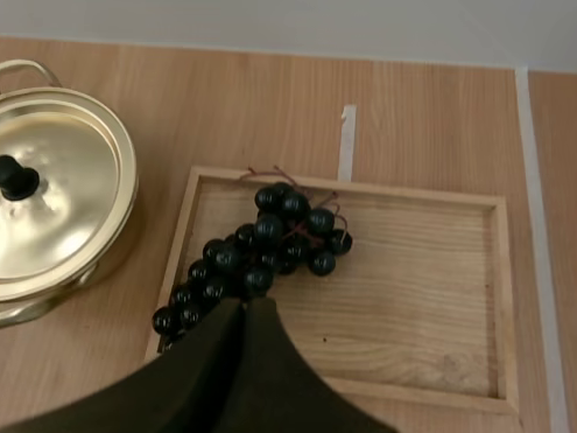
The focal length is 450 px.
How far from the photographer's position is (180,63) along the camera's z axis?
0.460m

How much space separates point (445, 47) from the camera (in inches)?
16.49

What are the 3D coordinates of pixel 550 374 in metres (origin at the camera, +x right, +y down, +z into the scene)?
(0.194, 0.116, 0.332)

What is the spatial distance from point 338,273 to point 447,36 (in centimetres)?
24.1

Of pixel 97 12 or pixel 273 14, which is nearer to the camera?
pixel 273 14

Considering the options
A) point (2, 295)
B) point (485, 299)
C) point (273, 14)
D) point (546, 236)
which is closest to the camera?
point (2, 295)

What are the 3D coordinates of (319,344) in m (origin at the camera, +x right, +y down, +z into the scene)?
(0.024, 0.096, 0.343)

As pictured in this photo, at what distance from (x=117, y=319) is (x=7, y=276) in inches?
3.47

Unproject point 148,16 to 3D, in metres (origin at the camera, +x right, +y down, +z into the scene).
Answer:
(-0.137, -0.195, 0.434)

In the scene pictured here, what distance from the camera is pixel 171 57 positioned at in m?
0.464

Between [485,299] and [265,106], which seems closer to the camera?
[485,299]

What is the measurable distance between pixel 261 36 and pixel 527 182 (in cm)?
28.4

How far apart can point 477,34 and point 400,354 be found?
0.947 ft

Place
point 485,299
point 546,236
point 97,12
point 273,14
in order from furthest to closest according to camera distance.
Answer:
point 97,12, point 273,14, point 546,236, point 485,299

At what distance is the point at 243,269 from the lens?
0.322m

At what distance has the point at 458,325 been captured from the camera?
13.43 inches

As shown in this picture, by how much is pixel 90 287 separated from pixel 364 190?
0.787 ft

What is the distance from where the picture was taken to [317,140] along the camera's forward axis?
0.417m

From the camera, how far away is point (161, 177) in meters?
0.413

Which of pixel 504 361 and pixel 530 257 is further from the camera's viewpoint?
pixel 530 257

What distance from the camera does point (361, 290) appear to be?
1.166 feet

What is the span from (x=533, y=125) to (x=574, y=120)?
0.039 metres

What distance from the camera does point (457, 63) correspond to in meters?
0.437
